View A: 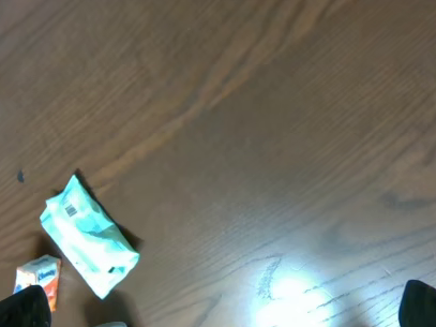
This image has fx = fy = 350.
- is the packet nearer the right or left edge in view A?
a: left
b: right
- a: left
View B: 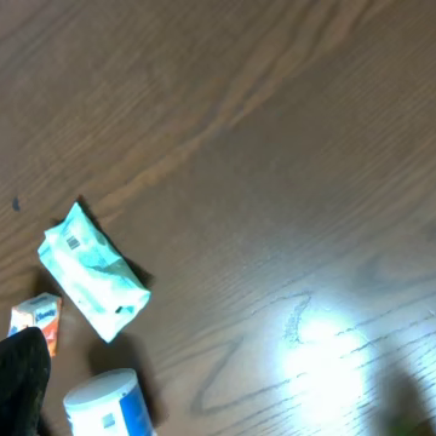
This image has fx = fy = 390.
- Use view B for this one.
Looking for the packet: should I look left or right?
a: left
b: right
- a: left
